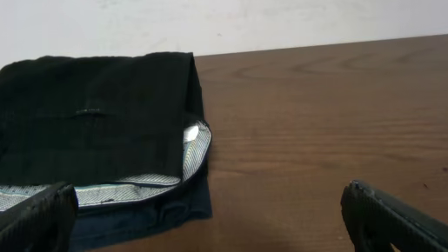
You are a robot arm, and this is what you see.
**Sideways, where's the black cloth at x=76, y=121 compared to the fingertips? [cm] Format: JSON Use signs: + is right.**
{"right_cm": -14.6}

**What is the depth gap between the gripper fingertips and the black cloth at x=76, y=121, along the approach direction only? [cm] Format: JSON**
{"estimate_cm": 19.0}

